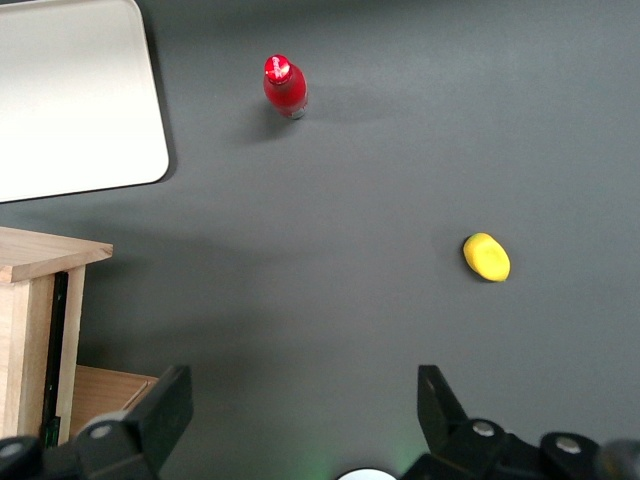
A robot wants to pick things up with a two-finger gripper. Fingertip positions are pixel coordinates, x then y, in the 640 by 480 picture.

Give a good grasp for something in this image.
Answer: [[466, 272], [500, 241]]

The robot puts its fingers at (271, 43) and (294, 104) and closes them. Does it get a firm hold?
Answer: Yes

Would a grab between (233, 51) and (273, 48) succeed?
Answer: No

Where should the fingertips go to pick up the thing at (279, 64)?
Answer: [[256, 96], [309, 54]]

